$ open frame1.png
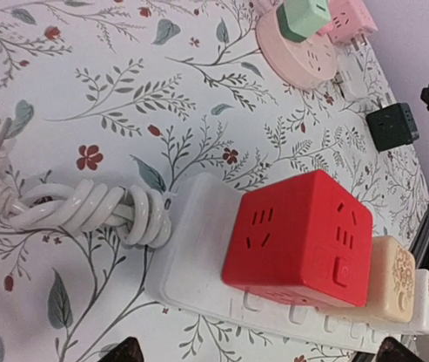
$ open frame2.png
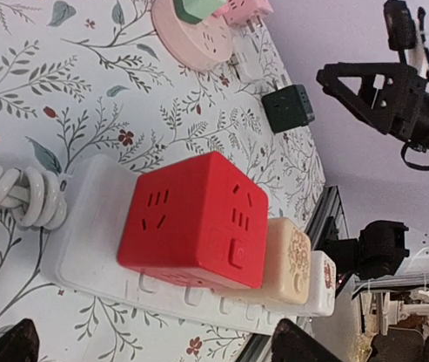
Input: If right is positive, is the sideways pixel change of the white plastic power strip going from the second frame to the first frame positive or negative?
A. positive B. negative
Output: A
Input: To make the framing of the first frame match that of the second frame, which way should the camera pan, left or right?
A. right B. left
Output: A
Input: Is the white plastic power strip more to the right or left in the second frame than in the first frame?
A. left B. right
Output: A
